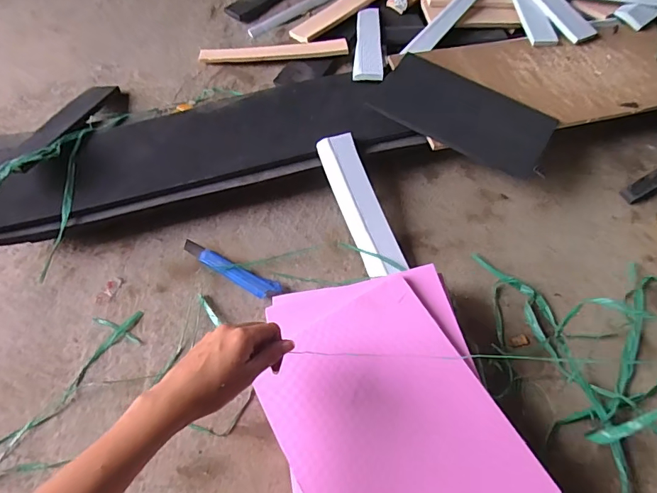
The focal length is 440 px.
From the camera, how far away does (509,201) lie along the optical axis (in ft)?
2.406

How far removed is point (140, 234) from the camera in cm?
68.0

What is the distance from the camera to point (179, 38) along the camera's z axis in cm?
90.7

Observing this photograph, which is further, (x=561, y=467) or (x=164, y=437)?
(x=561, y=467)

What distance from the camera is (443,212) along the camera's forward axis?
2.372 ft

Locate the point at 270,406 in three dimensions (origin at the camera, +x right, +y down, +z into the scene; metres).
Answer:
(-0.064, 0.177, 0.489)

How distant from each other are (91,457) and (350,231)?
44.1cm

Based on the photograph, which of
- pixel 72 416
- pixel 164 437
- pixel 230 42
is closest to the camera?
pixel 164 437

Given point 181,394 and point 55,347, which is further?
point 55,347

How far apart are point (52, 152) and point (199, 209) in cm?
21.6

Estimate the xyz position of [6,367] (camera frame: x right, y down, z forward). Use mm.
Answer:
(-414, 156, 574)

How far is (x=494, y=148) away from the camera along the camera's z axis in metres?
0.667

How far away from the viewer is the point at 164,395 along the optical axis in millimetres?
346

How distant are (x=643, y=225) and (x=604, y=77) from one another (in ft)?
0.940

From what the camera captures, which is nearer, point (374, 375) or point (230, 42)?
point (374, 375)

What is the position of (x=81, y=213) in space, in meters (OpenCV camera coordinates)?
(-0.347, -0.047, 0.625)

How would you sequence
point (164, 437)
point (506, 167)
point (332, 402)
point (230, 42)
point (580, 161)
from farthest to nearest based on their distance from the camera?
point (230, 42), point (580, 161), point (506, 167), point (332, 402), point (164, 437)

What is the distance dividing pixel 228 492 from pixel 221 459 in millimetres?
37

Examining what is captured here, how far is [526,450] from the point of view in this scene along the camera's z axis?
459 millimetres

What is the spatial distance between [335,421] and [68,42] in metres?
0.910

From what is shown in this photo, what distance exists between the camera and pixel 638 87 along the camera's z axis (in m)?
0.784

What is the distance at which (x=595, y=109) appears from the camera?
75.5 cm

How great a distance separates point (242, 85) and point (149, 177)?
30.4cm
